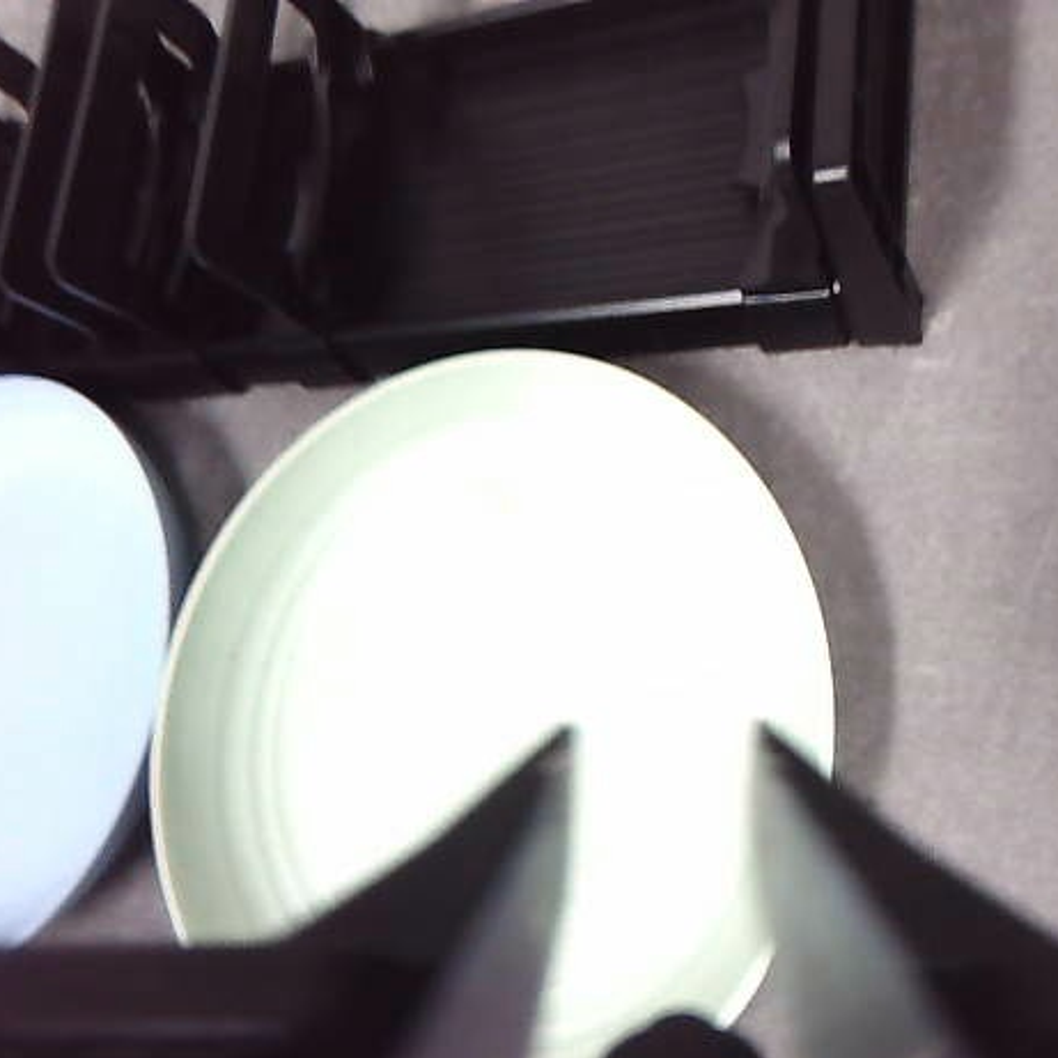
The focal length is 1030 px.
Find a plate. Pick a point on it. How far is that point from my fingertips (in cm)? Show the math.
Where the fingertips would meet: at (664, 746), depth ≈ 13.4 cm
Plate: at (42, 584), depth ≈ 37.2 cm
Ahead = object depth − fingertip depth = 37.2 − 13.4 = 23.8 cm
Right of the fingertips ≈ -22.3 cm
Down from the fingertips ≈ -1.3 cm
Total distance = √(ahead² + right² + down²) = √(23.8² + (-22.3)² + (-1.3)²) = 32.6 cm
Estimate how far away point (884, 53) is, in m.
0.237
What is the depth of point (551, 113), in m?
0.329
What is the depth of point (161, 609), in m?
0.348
